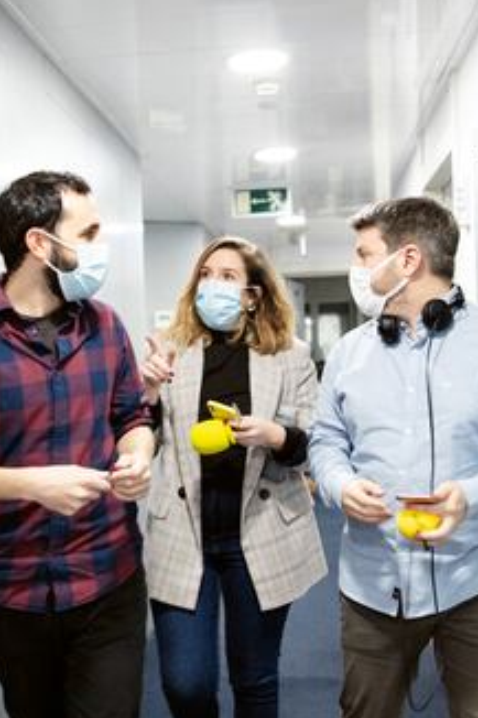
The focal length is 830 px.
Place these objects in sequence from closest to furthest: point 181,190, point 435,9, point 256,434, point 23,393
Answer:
1. point 23,393
2. point 256,434
3. point 435,9
4. point 181,190

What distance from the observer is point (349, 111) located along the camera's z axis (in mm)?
4667

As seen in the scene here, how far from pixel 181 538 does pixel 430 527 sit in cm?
75

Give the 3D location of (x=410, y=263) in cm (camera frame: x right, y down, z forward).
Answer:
(41, -23, 207)

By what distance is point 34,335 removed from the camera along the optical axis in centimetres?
183

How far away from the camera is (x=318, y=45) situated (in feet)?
11.7

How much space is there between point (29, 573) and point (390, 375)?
0.97m

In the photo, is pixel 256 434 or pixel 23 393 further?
pixel 256 434

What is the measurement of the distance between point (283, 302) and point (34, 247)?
88cm

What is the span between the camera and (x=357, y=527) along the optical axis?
2145mm

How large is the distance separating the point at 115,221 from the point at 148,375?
2128mm

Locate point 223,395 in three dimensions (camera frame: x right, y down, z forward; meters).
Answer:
(-0.05, 0.11, 2.39)

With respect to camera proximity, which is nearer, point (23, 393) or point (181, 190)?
point (23, 393)

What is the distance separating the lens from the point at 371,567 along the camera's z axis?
2075 millimetres

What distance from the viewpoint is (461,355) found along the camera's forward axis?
6.53ft

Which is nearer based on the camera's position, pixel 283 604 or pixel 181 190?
pixel 283 604

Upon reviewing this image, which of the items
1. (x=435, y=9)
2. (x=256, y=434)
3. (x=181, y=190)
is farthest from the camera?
(x=181, y=190)

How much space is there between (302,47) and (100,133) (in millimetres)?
1102

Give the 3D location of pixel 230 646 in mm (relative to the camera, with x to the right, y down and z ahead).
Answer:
(-26, 818, 2348)

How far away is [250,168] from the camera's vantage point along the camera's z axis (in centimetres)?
608

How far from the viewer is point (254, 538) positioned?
2.26m

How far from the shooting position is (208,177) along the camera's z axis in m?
6.38

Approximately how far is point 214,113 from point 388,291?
2754mm
